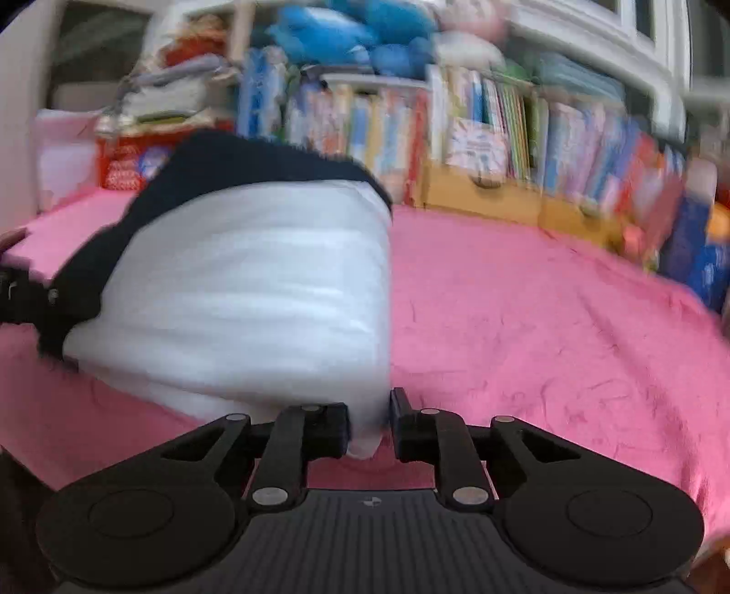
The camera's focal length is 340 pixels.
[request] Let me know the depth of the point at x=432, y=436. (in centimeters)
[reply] 8.9
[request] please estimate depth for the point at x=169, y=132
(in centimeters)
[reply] 51.7
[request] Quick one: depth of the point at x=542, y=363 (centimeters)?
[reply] 20.9
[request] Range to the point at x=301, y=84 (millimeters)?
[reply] 529
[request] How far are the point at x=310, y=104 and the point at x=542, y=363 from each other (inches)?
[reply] 23.5
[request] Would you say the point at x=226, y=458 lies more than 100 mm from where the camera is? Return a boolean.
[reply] False
